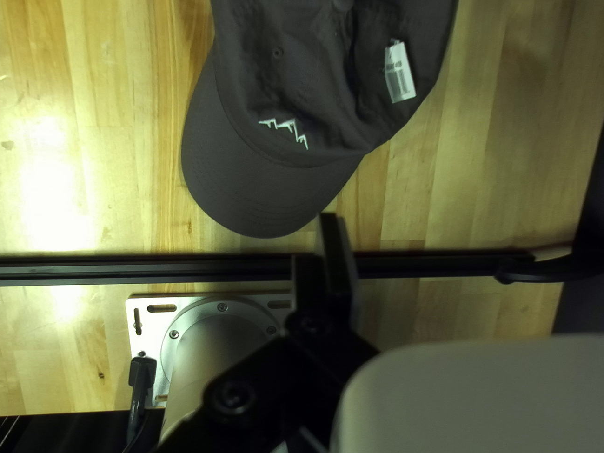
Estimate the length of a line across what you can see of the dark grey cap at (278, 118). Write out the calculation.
Actual span ~ 18.6 cm
Edge pixels: (186, 118), (408, 118)
Span in pixels = 408 - 186 = 222 px
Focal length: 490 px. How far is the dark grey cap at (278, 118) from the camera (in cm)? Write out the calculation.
Depth = focal length * actual span / span in pixels = 490 * 18.6 / 222 = 41.1 cm
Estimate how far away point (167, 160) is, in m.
0.44
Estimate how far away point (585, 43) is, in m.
0.44
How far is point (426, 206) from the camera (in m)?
0.48
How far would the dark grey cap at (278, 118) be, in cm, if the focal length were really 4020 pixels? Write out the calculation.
Depth = focal length * actual span / span in pixels = 4020 * 18.6 / 222 = 336.8 cm
